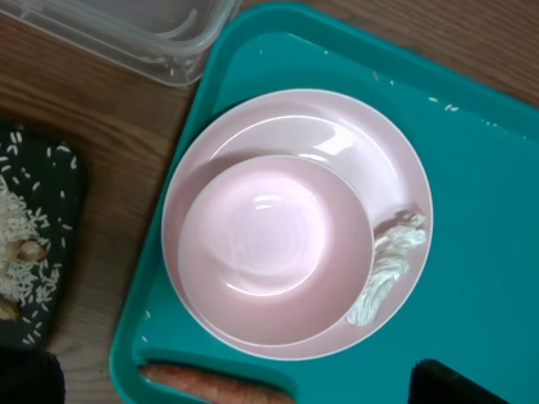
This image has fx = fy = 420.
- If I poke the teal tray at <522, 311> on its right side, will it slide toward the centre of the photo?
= yes
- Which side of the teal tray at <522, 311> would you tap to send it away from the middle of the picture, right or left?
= left
